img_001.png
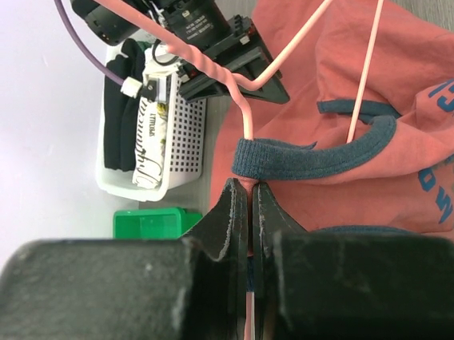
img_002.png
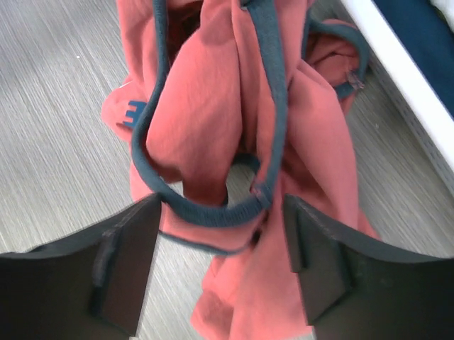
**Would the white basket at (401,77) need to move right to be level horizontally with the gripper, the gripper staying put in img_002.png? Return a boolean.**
False

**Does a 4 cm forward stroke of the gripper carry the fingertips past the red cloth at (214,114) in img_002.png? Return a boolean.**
True

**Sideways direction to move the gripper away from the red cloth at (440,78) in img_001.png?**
Left.

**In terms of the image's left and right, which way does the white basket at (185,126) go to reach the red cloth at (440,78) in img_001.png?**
Right.

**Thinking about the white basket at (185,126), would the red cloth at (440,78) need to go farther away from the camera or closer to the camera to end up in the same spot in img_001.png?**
Farther.

